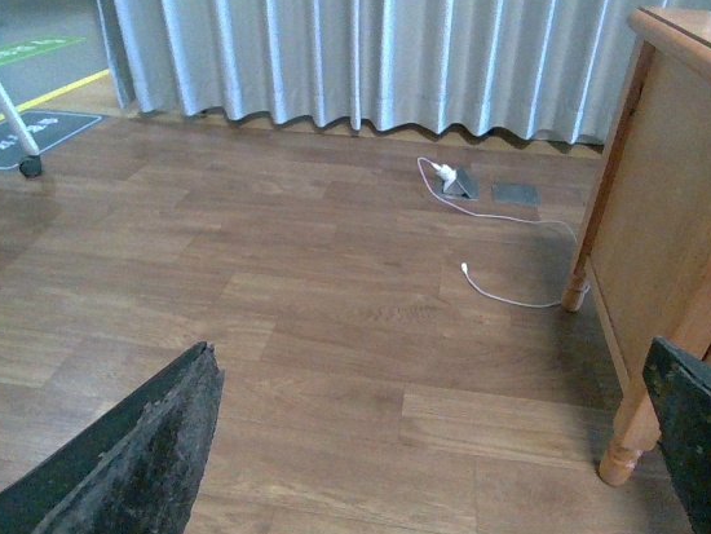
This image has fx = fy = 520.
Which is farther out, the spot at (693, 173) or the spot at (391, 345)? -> The spot at (391, 345).
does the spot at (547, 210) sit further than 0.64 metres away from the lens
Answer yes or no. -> Yes.
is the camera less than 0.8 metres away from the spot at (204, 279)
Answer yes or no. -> No.
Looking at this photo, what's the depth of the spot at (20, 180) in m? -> 1.396 metres.
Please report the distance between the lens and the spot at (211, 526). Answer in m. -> 0.630 metres.
